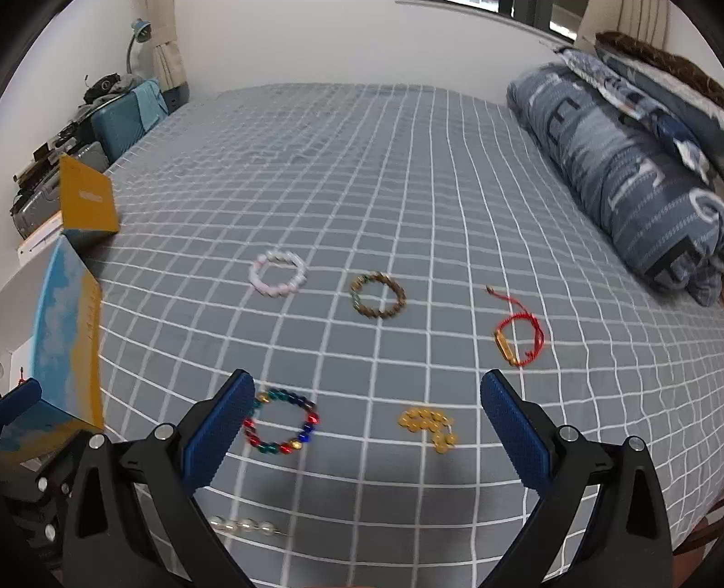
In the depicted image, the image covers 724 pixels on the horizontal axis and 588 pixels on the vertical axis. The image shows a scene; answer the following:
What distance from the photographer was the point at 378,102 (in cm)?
76.8

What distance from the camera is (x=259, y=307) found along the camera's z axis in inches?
11.37

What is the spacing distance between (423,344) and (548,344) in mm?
149

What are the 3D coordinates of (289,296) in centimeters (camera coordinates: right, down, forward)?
(-7.9, 0.3, 30.1)

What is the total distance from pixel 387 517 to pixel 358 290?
8.93 inches

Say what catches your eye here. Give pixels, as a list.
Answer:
- clear bead strand (244, 526)
- multicolour bead bracelet (281, 427)
- folded blue quilt (628, 158)

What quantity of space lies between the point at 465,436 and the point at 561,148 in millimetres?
722

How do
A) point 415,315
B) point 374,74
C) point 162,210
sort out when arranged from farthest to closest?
point 374,74
point 162,210
point 415,315

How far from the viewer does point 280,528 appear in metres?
0.156

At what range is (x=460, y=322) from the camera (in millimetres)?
283

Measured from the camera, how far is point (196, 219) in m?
0.403

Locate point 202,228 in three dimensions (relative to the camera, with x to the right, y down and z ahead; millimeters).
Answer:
(-252, -102, 385)

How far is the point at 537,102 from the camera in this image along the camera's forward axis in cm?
57.4

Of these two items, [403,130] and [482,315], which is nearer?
[482,315]

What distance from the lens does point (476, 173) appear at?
536mm

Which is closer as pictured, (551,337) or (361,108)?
(551,337)

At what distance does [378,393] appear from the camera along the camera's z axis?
235mm

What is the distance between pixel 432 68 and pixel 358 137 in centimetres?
54.1
